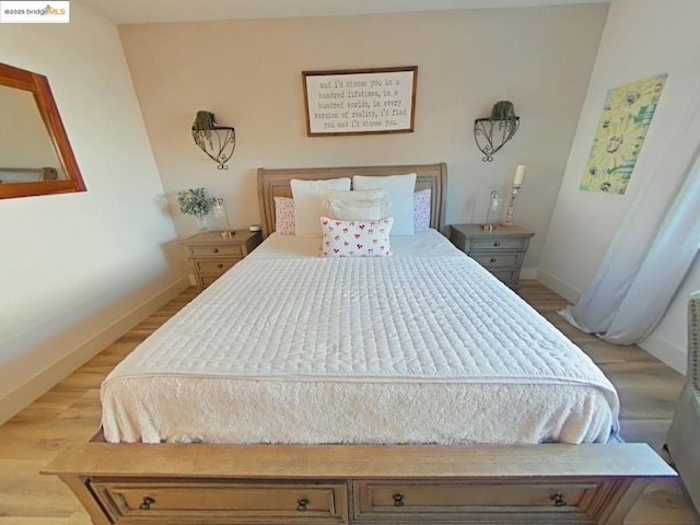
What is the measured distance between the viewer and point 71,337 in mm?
1899

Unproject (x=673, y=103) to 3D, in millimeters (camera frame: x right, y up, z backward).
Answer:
(1964, 967, -1676)

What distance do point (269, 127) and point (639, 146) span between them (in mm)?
2807

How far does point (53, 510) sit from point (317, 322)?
1329 mm

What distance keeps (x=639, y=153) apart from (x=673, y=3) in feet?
2.80

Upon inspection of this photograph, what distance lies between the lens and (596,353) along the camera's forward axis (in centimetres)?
187

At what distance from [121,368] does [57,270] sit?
149cm

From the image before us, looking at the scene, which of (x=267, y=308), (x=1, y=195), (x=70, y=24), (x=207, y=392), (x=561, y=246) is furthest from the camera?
(x=561, y=246)

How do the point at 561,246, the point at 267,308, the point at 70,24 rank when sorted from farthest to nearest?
the point at 561,246 > the point at 70,24 > the point at 267,308

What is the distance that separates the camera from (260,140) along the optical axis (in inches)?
100

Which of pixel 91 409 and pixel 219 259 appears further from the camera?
pixel 219 259

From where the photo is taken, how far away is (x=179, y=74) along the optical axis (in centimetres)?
238

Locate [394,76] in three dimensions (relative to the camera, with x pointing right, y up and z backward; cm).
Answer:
(37, 157, -232)

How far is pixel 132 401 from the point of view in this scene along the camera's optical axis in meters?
0.88

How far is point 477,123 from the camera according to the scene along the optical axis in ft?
7.97

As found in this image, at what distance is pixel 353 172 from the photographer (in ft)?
8.41

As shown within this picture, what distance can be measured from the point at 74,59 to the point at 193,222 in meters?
1.41

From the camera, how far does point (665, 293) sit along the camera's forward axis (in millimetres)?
1676

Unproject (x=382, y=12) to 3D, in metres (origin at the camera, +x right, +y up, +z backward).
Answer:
(0.25, 1.97, -2.18)

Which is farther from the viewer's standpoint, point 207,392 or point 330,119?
point 330,119

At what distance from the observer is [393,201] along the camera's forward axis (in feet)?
7.62

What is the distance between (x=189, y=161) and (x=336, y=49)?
167 centimetres

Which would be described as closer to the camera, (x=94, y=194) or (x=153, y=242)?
(x=94, y=194)
